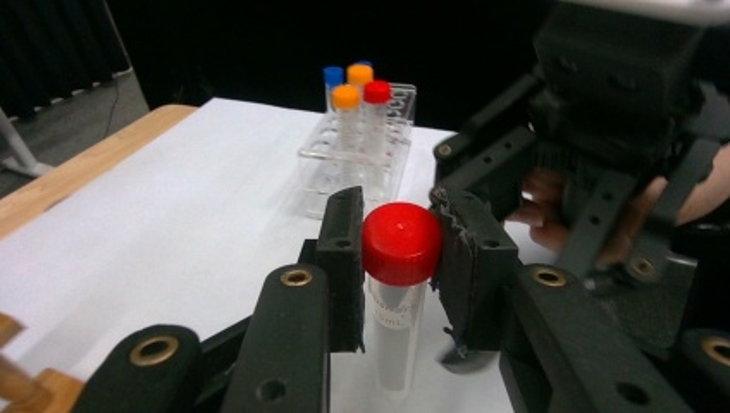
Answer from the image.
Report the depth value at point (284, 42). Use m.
Roughly 1.013 m.

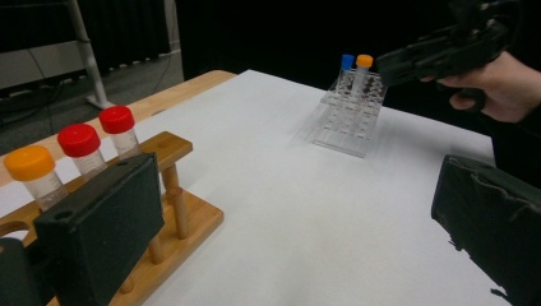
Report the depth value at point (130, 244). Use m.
Roughly 0.073 m.

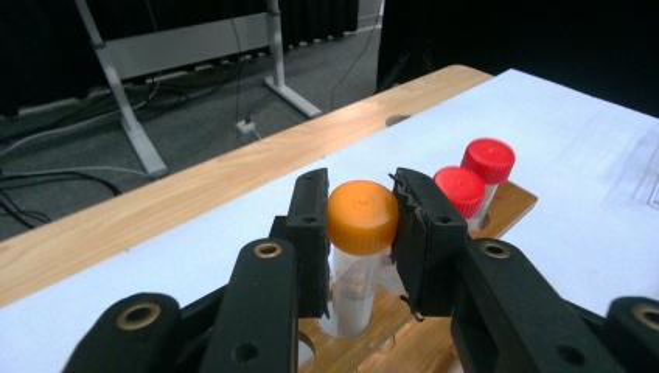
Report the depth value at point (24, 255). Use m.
Roughly 0.283 m.

